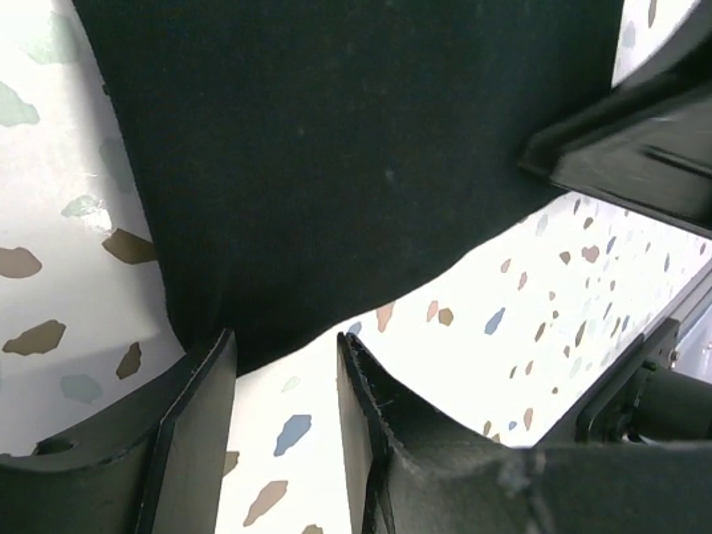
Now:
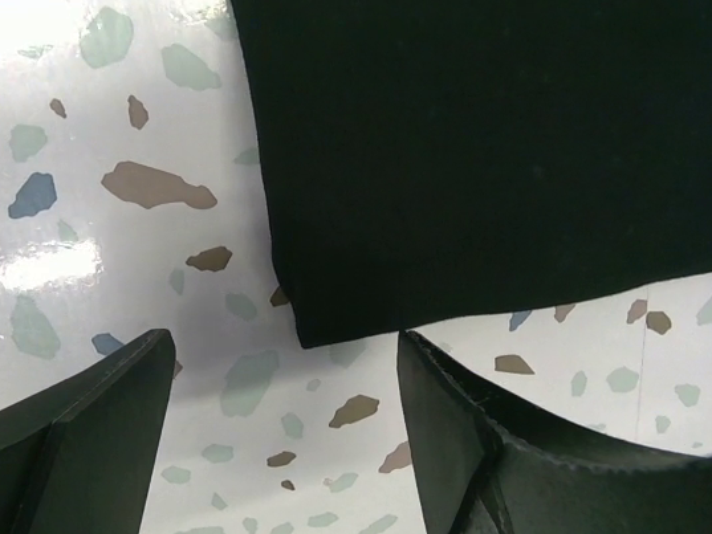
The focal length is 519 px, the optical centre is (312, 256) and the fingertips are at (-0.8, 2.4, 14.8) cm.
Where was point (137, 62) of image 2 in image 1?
out of view
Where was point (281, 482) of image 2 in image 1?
out of view
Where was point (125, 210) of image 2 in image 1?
out of view
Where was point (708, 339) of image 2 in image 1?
[476, 323]
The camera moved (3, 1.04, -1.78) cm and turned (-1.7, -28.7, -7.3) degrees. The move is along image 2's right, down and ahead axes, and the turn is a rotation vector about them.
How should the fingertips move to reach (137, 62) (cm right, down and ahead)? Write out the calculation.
Same point in image 1: out of view, so can't triangulate
Depth ~ 13.5 cm
Right of the camera = (x - centre x) * depth / focal length = (137 - 312) * 13.5 / 519 = -4.6 cm
Down from the camera = (y - centre y) * depth / focal length = (62 - 256) * 13.5 / 519 = -5.0 cm
Offset = (right, down, depth) - fingertips = (-4.6, -5.0, 13.5) - (-0.8, 2.4, 14.8) = (-3.8, -7.4, -1.3) cm
Would closing now pinch that exact spot? no
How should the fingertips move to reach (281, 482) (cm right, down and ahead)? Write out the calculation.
Same point in image 1: out of view, so can't triangulate
Depth ~ 18.8 cm
Right of the camera = (x - centre x) * depth / focal length = (281 - 312) * 18.8 / 519 = -1.1 cm
Down from the camera = (y - centre y) * depth / focal length = (482 - 256) * 18.8 / 519 = 8.2 cm
Offset = (right, down, depth) - fingertips = (-1.1, 8.2, 18.8) - (-0.8, 2.4, 14.8) = (-0.3, 5.8, 4.0) cm
Would closing now pinch that exact spot? no
